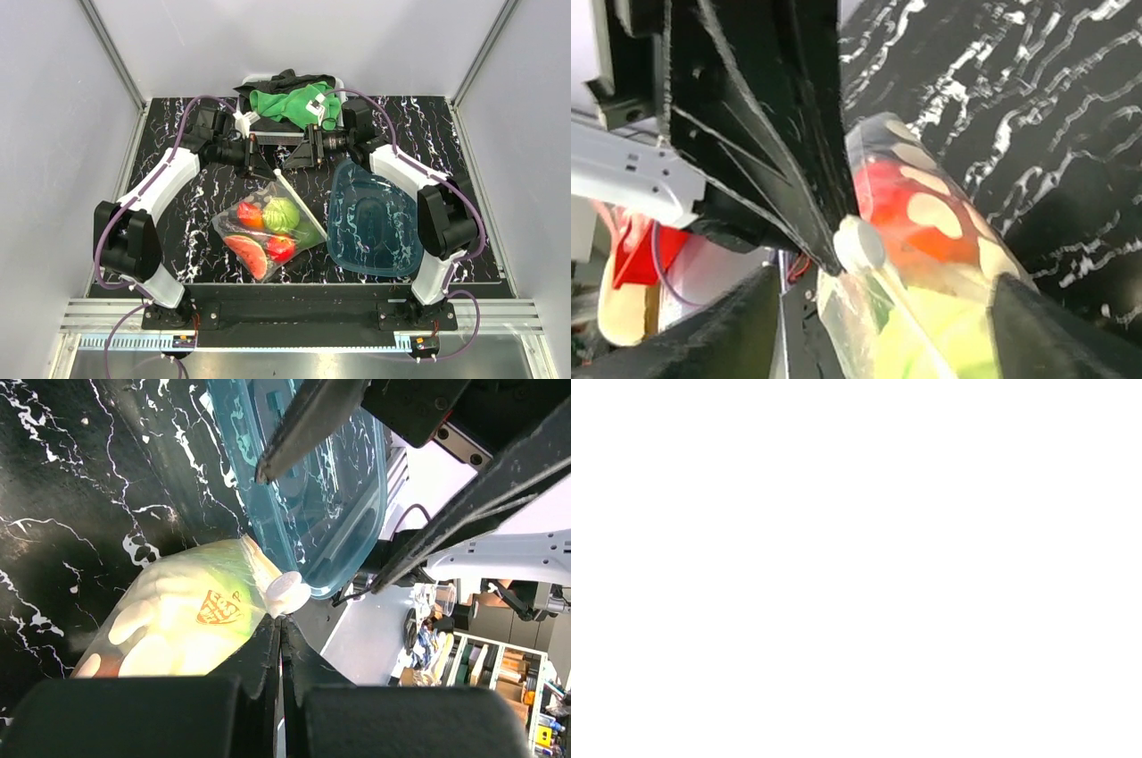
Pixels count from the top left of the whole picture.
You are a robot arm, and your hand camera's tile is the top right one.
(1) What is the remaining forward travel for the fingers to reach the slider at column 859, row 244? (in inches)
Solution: 0.9 in
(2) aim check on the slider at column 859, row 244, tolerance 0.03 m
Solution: yes
